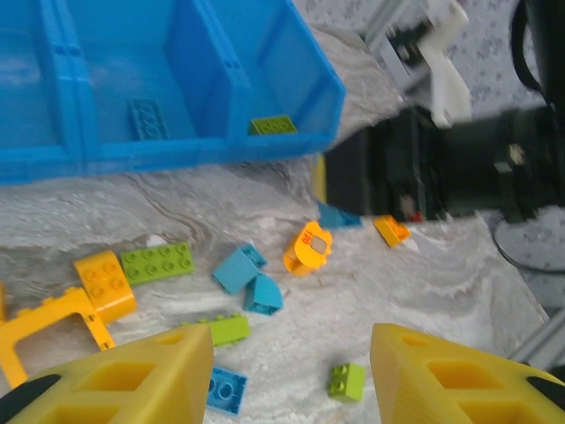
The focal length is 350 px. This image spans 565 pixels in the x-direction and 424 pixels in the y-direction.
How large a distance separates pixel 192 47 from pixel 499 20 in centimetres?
58.5

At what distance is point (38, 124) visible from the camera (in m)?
0.355

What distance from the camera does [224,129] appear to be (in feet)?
1.253

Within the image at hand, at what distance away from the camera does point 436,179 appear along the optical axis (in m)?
0.196

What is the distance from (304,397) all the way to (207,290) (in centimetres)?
14.4

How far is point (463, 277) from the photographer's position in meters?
0.539

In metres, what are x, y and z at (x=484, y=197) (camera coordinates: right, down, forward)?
(0.106, -0.008, 0.185)

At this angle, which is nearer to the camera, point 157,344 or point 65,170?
point 157,344

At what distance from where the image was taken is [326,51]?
704 mm

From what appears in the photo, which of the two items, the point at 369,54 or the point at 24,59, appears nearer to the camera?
the point at 24,59

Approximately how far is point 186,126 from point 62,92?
176 millimetres

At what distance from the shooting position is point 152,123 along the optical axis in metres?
0.398

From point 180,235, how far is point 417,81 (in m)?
0.269

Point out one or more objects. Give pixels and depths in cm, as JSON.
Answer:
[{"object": "small lime brick", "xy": [347, 381], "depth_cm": 33.6}, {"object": "blue plate", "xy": [147, 117], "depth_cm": 39.4}, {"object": "flat blue brick", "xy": [225, 390], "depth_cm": 29.6}]

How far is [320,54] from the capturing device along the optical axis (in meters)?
0.463

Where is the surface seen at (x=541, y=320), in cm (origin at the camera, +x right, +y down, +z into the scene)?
(42.8, 18.1, 57.5)

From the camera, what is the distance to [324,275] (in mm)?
425

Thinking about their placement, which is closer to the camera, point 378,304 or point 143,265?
point 143,265
